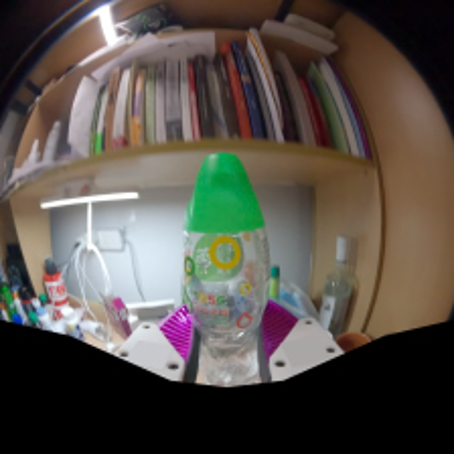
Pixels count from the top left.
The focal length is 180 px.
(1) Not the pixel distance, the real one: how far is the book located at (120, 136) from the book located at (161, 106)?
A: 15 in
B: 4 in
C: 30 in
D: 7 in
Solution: B: 4 in
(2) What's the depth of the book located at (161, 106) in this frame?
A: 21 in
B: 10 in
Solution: B: 10 in
